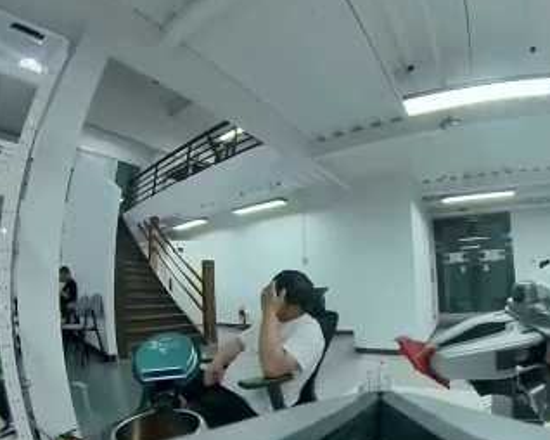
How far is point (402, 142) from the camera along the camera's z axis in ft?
10.051

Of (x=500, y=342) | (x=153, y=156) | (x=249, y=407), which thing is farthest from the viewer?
(x=153, y=156)

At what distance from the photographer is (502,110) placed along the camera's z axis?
74.01 inches

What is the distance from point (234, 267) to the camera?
223.61 inches

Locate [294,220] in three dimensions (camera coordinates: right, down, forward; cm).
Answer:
(35.4, 1.2, 491.1)

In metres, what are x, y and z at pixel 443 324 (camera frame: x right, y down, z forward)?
(3.010, 1.924, 3.843)

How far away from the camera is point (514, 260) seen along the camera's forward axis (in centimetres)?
328.5

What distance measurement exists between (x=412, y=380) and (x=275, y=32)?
358.6 cm

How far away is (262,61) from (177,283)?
4.007m

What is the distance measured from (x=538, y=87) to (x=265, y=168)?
356.4cm

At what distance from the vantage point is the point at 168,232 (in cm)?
618.5

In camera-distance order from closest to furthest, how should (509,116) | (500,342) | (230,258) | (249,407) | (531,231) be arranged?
1. (500,342)
2. (249,407)
3. (509,116)
4. (531,231)
5. (230,258)

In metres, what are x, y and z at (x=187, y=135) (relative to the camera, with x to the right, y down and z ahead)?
(-2.395, -2.239, 7.437)

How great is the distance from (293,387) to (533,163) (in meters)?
4.495

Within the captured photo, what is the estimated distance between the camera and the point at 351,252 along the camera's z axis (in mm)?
4053

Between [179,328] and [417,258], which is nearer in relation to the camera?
[417,258]

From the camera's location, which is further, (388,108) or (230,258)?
(230,258)

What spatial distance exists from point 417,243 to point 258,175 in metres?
2.752

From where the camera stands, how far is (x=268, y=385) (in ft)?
3.186

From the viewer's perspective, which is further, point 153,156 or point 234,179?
point 153,156

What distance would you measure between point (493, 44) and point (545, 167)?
293.1cm

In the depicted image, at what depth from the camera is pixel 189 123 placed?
749.0 cm

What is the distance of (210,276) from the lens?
421.7 cm
